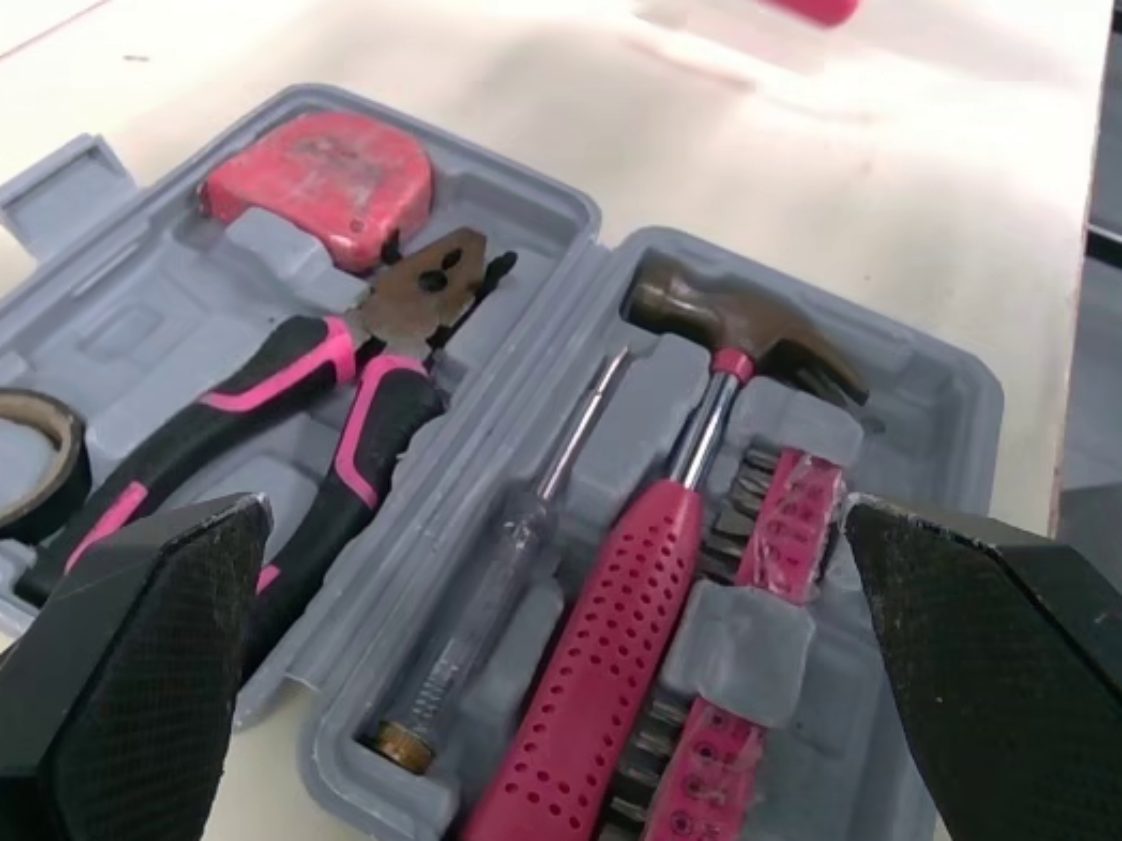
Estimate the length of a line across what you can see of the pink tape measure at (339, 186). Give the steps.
Real size ≈ 6.0 cm
Endpoints: (243, 149), (424, 219)
Size in pixels = √((424 − 243)² + (219 − 149)²) = 194 px
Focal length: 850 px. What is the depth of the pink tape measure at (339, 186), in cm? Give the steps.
Distance from the camera = focal length × real size / size in pixels = 850 × 6.0 / 194 = 26.3 cm
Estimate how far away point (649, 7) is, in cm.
39.0
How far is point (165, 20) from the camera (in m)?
0.333
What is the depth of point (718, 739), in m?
0.176
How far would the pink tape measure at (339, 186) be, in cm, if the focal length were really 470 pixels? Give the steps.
Distance from the camera = focal length × real size / size in pixels = 470 × 6.0 / 194 = 14.5 cm
